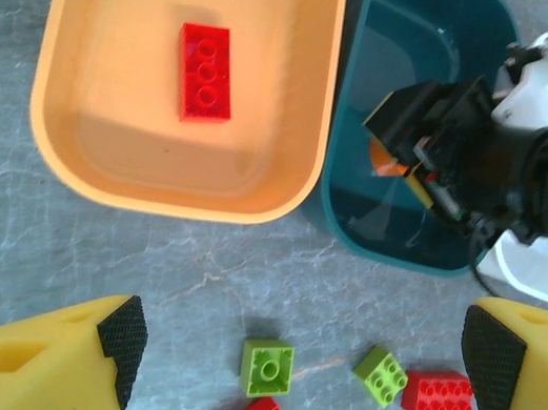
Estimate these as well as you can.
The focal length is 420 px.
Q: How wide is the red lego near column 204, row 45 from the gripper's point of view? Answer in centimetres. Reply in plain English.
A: The red lego near column 204, row 45 is approximately 3.2 cm in width.
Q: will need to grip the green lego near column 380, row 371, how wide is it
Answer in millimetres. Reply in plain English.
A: The true width of the green lego near column 380, row 371 is 36 mm.
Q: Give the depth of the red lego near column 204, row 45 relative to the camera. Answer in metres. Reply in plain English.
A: In this image, the depth of the red lego near column 204, row 45 is roughly 0.279 m.
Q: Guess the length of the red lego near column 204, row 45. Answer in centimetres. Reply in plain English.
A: The longest visible dimension of the red lego near column 204, row 45 is 6.3 cm.
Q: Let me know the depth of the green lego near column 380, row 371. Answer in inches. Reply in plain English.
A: From where the picture was taken, the green lego near column 380, row 371 is about 13.0 in away.
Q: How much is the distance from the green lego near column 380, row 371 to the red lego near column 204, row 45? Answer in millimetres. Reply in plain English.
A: As the crow flies, the green lego near column 380, row 371 to the red lego near column 204, row 45 is 283 mm.
